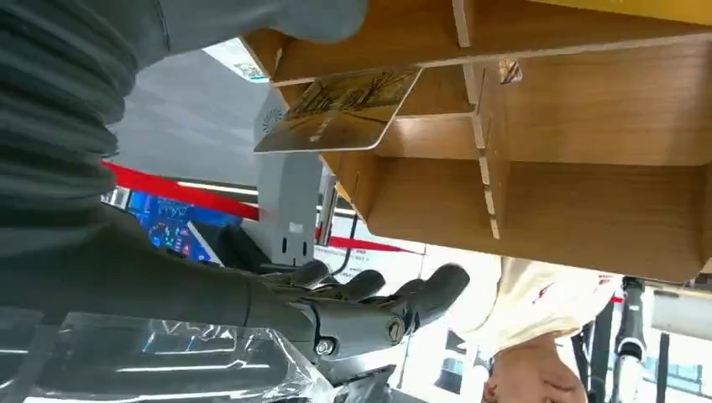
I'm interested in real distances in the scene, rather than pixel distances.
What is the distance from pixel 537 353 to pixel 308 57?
0.761 m

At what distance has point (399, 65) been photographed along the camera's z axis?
134mm

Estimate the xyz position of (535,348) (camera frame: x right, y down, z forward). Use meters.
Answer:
(0.360, 0.291, 0.728)

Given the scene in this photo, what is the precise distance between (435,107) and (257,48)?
8.9 centimetres

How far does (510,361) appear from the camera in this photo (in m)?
0.721

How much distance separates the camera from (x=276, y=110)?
50.13 inches

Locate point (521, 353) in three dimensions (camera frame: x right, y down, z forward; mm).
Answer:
(330, 299, 723)

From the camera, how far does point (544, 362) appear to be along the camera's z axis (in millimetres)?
696

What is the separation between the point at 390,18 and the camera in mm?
144

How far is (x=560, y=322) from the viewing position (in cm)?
76.0

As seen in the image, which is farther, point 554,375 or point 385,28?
point 554,375

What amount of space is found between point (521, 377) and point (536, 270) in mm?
205

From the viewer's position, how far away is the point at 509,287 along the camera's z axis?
27.32 inches

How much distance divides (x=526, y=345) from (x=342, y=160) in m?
0.680

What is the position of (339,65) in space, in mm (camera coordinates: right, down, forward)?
(-7, -58, 152)

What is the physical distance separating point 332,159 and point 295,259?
3.286 ft

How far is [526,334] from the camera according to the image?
737 millimetres

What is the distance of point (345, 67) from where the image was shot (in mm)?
149

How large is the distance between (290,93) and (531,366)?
0.726m
